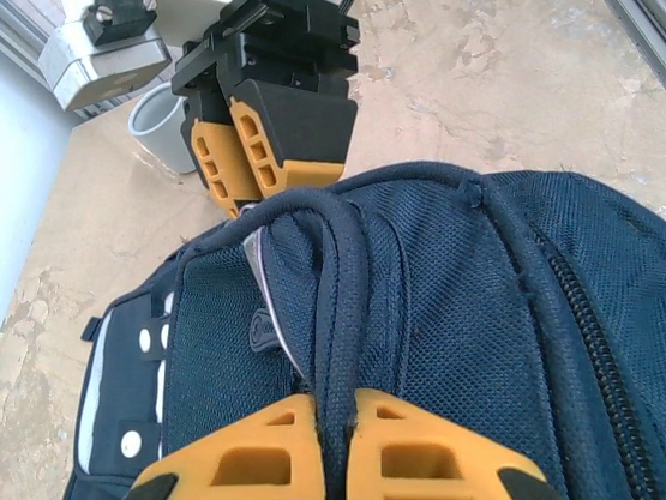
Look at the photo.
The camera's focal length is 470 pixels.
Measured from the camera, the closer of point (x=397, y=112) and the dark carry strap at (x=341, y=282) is the dark carry strap at (x=341, y=282).
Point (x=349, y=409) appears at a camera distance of 3.1 inches.
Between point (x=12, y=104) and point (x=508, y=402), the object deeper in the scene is point (x=12, y=104).
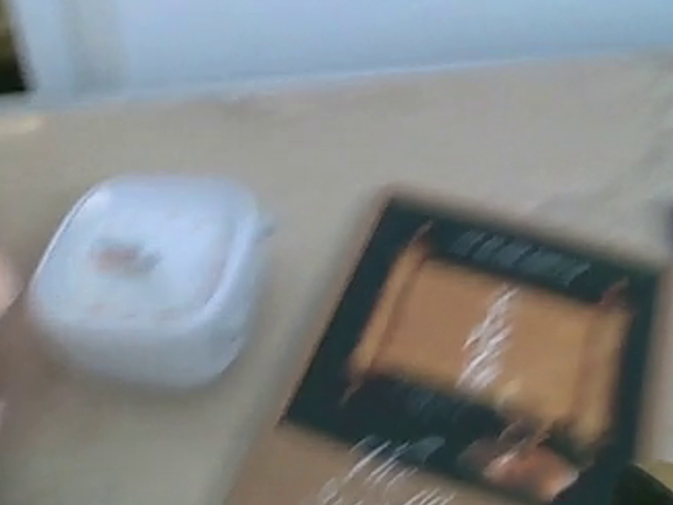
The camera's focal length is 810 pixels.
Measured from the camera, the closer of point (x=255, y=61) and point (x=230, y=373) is point (x=230, y=373).
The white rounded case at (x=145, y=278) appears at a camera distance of 13.4 inches.
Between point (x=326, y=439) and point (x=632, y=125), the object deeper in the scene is point (x=632, y=125).
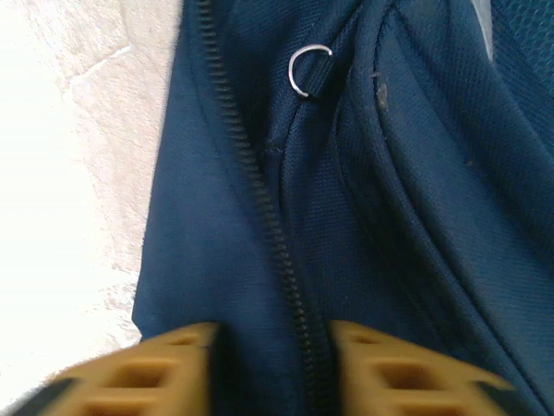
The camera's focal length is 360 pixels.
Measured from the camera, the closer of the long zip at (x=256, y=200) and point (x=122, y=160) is the long zip at (x=256, y=200).
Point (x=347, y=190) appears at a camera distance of 5.2 inches.
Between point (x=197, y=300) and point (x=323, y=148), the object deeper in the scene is point (x=323, y=148).
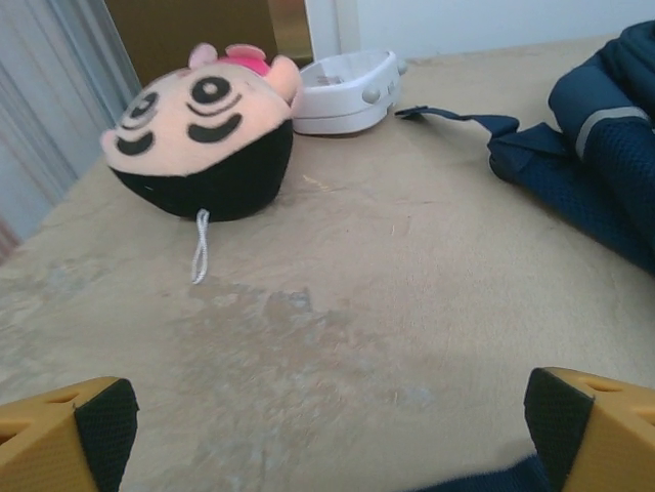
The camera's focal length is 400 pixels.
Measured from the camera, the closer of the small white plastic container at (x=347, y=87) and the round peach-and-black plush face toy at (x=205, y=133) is the round peach-and-black plush face toy.
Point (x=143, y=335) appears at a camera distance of 8.4 inches.
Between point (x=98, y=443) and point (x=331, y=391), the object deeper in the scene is point (x=331, y=391).
